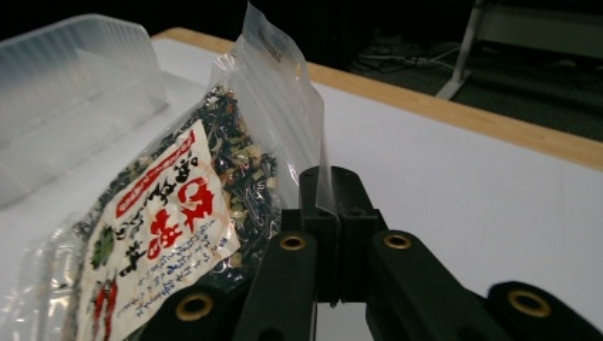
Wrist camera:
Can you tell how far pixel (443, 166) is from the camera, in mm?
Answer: Estimated at 292 millimetres.
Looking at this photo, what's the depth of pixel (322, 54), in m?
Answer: The camera is 1.710 metres from pixel (322, 54).
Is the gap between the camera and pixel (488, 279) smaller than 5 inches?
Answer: No.
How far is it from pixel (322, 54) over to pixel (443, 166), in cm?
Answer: Looks like 155.4 centimetres.
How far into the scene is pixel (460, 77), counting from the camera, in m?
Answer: About 1.553 metres.
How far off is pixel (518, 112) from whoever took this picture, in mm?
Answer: About 1417 millimetres.
